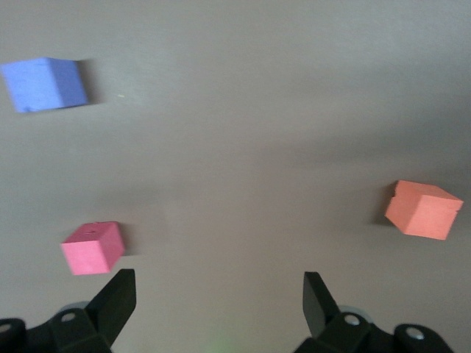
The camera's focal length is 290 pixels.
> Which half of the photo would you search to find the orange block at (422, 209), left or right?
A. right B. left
A
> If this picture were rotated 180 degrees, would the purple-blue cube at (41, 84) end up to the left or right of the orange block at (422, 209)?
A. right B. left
A
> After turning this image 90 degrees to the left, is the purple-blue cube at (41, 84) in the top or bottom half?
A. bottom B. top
A
